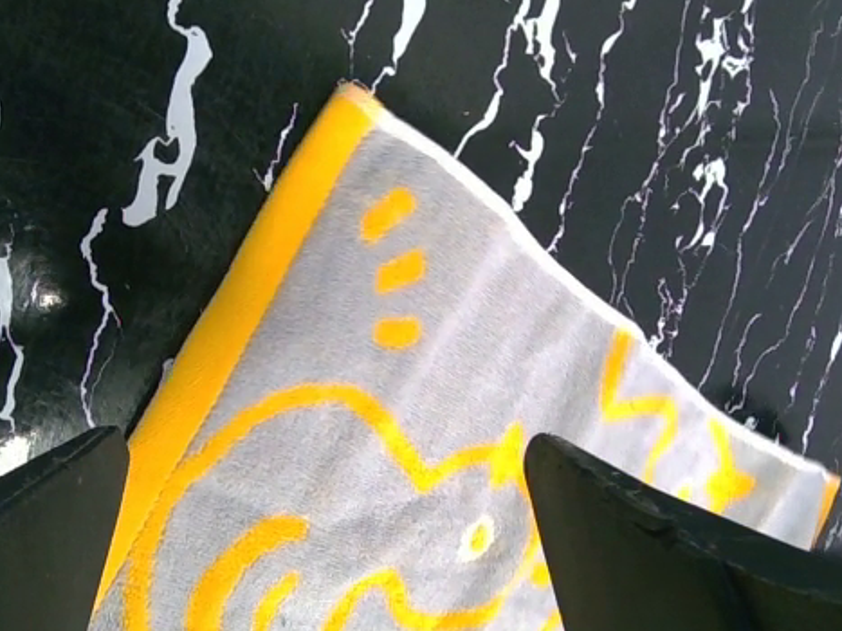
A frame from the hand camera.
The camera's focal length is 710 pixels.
> if the hand moves 3cm straight ahead, does it still fall short of the towel seen at (329, 604)
No
> Gripper aimed at the towel seen at (329, 604), within 5cm?
No
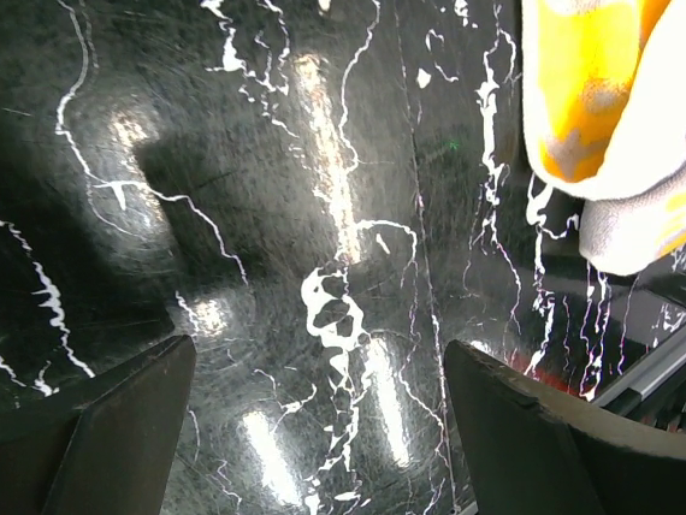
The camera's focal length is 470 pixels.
> if the hand moves 30cm straight ahead, does it still fall short of the towel seen at (616, 95)
No
